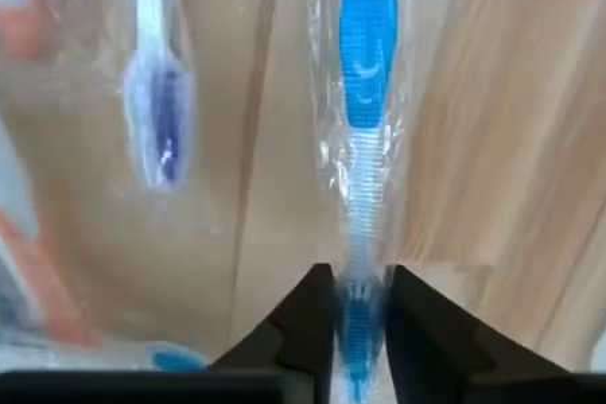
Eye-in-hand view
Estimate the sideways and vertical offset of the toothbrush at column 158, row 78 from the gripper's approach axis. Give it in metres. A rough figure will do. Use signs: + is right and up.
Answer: -0.05, 0.05
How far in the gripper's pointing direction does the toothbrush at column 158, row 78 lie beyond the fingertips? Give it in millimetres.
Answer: 12
